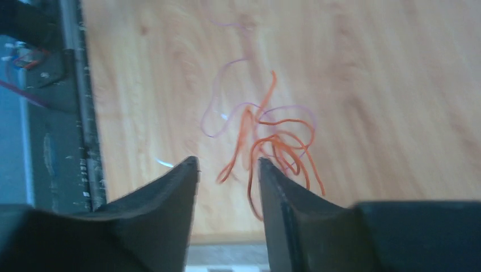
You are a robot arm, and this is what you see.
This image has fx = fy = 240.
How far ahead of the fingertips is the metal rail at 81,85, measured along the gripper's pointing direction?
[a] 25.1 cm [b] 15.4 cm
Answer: [a] 25.1 cm
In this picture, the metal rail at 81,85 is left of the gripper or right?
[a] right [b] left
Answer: [b] left
